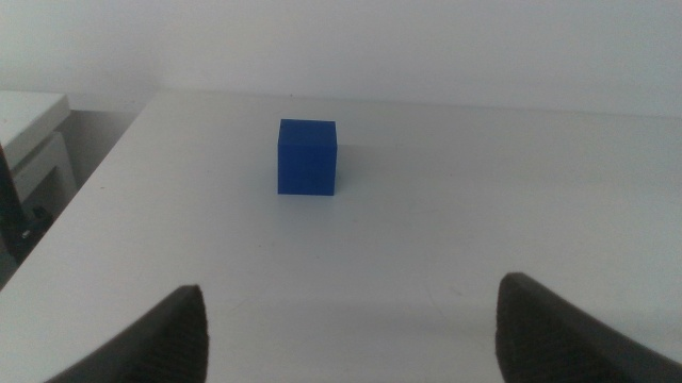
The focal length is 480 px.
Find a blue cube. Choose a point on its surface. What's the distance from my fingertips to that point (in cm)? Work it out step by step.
Where the fingertips would meet: pixel (356, 317), depth: about 11.9 cm
Blue cube: pixel (307, 157), depth: about 41.4 cm
Ahead = object depth - fingertip depth = 41.4 - 11.9 = 29.5 cm
Right of the fingertips: about -3.2 cm
Down from the fingertips: about -6.0 cm
Straight-line distance = sqrt(ahead^2 + right^2 + down^2) = sqrt(29.5^2 + (-3.2)^2 + (-6.0)^2) = 30.3 cm
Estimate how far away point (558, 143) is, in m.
0.563
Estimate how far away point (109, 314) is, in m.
0.307
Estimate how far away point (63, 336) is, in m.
0.290
